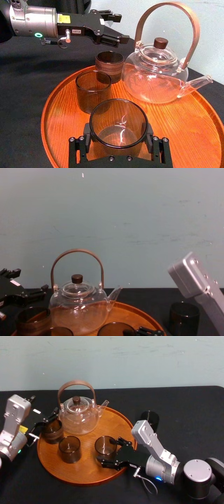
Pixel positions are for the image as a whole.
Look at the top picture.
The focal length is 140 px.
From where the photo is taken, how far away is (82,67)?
1.347ft

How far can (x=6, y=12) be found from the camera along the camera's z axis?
24.0 cm

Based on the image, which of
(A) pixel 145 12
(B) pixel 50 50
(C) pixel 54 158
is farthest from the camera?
(B) pixel 50 50

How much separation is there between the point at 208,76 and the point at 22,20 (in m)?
0.34

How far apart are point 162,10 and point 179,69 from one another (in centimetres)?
32.0

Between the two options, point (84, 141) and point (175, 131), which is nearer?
point (84, 141)

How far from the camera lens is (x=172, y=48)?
49.0 cm

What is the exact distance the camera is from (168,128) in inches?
9.83

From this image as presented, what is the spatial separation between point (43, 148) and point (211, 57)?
0.47m

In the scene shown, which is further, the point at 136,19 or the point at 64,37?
the point at 136,19

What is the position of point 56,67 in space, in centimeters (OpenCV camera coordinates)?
(-16.5, -5.6, 40.4)

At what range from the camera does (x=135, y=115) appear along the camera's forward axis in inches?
7.37

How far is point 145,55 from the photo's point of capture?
0.906ft

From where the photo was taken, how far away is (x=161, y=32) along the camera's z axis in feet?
1.66

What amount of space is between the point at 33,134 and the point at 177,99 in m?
0.30

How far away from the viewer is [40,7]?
26.1cm

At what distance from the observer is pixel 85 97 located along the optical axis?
0.24 meters

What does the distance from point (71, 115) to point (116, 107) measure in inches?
4.29

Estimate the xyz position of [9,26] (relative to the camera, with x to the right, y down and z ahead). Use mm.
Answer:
(-191, -110, 251)

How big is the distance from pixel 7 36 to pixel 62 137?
224mm

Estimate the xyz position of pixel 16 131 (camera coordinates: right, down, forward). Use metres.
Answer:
(-0.164, 0.077, 0.231)

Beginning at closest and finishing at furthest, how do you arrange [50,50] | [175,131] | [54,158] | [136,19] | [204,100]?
1. [54,158]
2. [175,131]
3. [204,100]
4. [50,50]
5. [136,19]

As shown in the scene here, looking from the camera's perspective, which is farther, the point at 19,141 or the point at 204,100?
the point at 204,100
